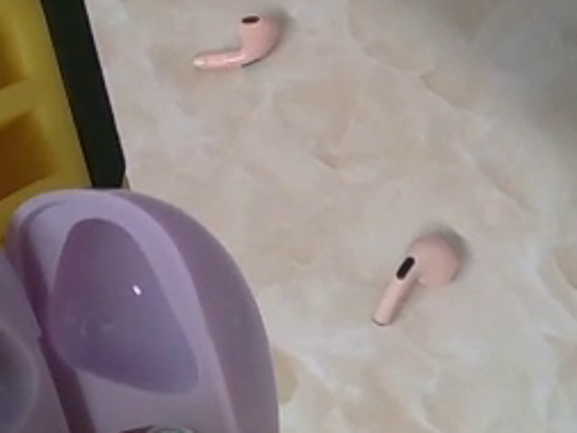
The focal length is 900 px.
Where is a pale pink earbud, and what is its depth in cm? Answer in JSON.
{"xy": [432, 263], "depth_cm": 28.1}
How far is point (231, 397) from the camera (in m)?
0.082
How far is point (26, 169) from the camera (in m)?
0.096
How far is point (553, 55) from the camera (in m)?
0.305
